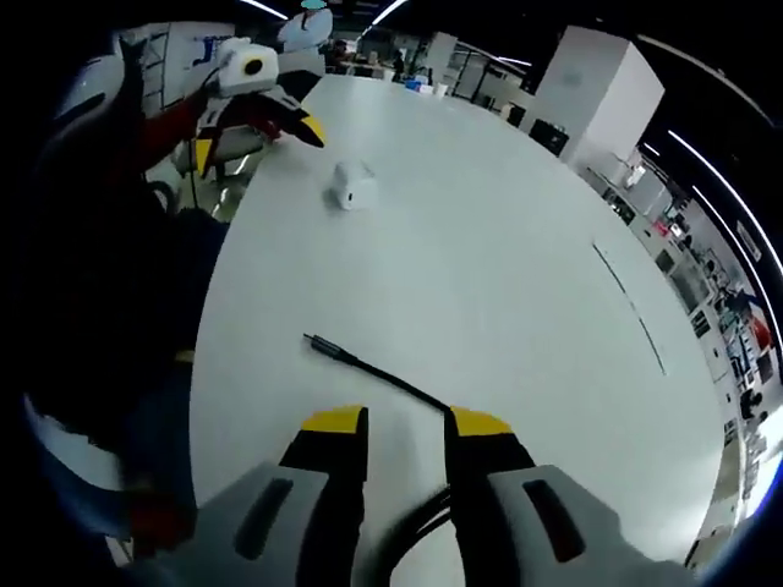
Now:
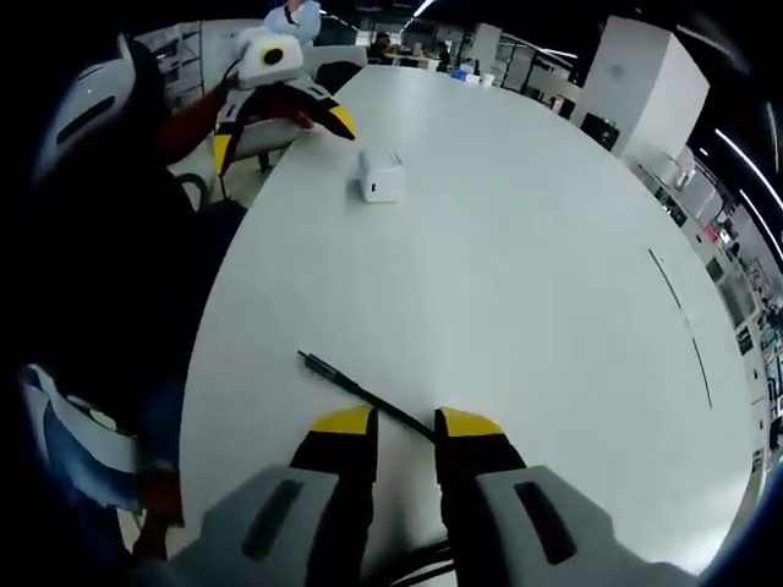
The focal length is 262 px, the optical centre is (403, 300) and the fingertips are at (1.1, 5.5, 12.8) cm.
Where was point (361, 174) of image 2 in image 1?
[338, 184]
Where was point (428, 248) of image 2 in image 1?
[401, 249]
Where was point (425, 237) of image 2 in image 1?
[397, 240]
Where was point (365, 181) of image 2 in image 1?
[342, 191]
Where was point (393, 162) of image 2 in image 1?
[366, 173]
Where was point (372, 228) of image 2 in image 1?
[349, 233]
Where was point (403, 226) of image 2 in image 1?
[376, 232]
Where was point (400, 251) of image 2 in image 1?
[377, 251]
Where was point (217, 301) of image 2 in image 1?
[213, 302]
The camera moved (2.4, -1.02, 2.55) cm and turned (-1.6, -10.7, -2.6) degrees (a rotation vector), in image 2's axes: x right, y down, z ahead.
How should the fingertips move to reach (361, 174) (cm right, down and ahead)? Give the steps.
Same point in image 1: (338, 184)
Lens distortion: small
Without the rotation = (338, 184) rotated by (1.6, 10.7, 2.6) degrees = (393, 177)
Disparity in x = 393 - 361 = 32 px
Pixels from centre = 393 - 403 = -10 px
Depth = (focal length × move right - pixels from centre × move ahead) / disparity = (262 × 2.4 - (-10) × 2.55) / 32 = (628.8 - (-25.5)) / 32 = 654.3 / 32 = 20.4 cm
Right of the camera ≈ -3.6 cm
Down from the camera ≈ -10.9 cm
From the fingertips = (right, down, depth) - fingertips = (-3.6, -10.9, 20.4) - (1.1, 5.5, 12.8) = (-4.7, -16.4, 7.6) cm
Is that point where the fingertips would close? no
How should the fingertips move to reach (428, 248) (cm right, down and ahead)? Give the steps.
Same point in image 1: (401, 249)
Lens distortion: small
Without the rotation = (401, 249) rotated by (1.6, 10.7, 2.6) degrees = (453, 241)
Disparity in x = 453 - 428 = 25 px
Pixels from centre = 453 - 403 = 50 px
Depth = (focal length × move right - pixels from centre × move ahead) / disparity = (262 × 2.4 - 50 × 2.55) / 25 = (628.8 - 127.5) / 25 = 501.3 / 25 = 20.1 cm
Right of the camera = (x - centre x) × depth / focal length = (428 - 403) × 20.1 / 262 = 1.9 cm
Down from the camera = (y - centre y) × depth / focal length = (248 - 300) × 20.1 / 262 = -4.0 cm
From the fingertips = (right, down, depth) - fingertips = (1.9, -4.0, 20.1) - (1.1, 5.5, 12.8) = (0.8, -9.5, 7.3) cm
Is that point where the fingertips would close? no
